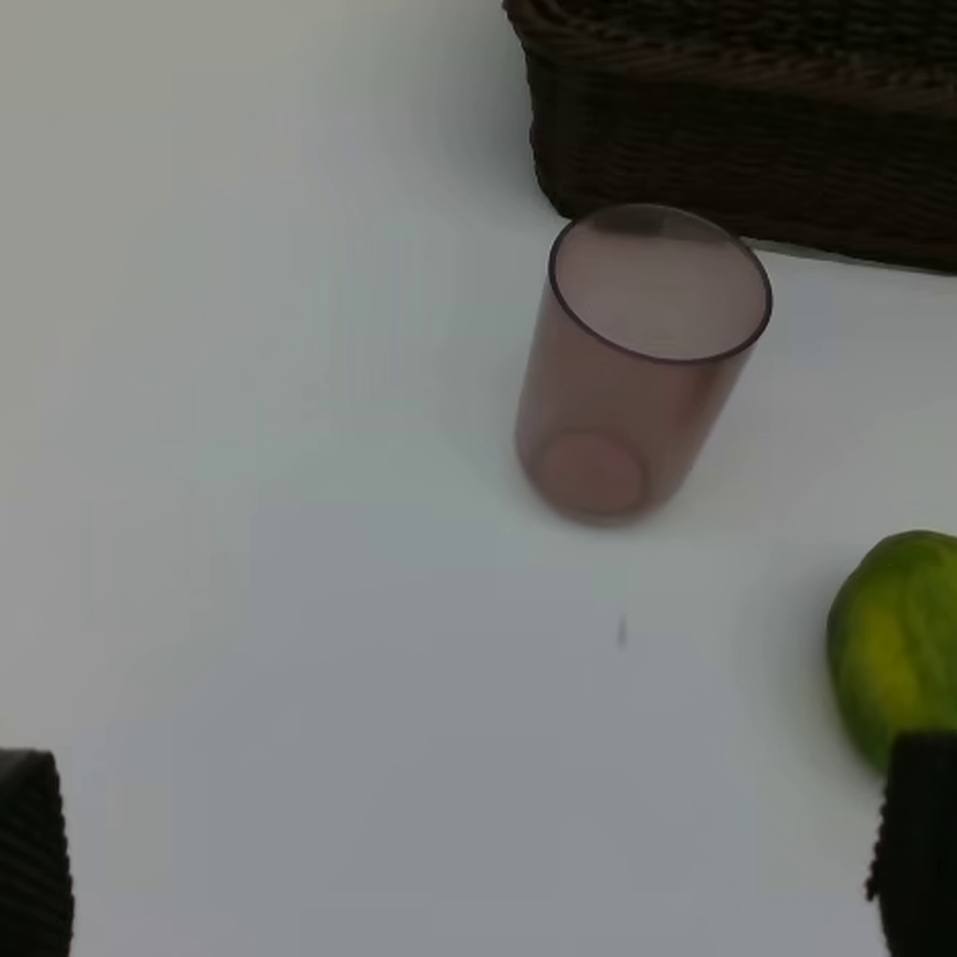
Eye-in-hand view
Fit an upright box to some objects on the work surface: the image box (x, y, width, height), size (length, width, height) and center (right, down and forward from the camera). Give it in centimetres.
brown translucent cup: [515, 204, 257, 319], [6.5, 6.2, 9.7], [4.8, -3.0, 41.1] cm

